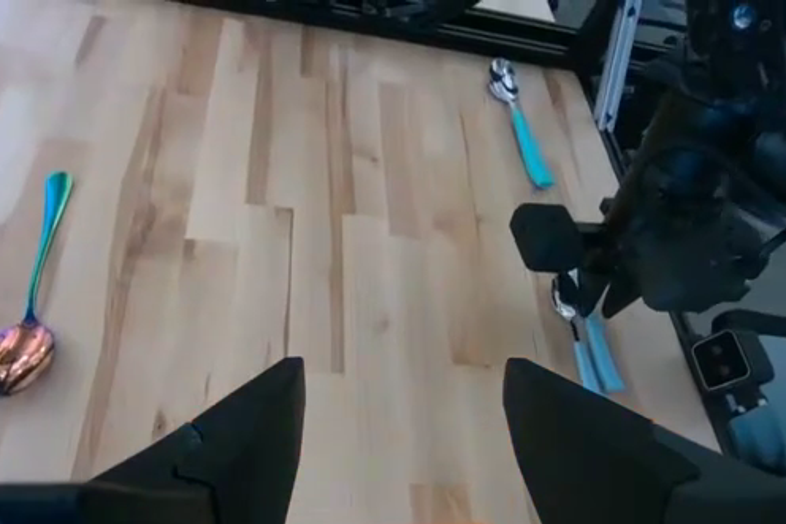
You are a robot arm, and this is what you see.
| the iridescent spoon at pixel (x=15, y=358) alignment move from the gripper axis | left: 0.233 m, down: 0.098 m |
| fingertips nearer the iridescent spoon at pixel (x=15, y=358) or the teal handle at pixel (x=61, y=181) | the iridescent spoon |
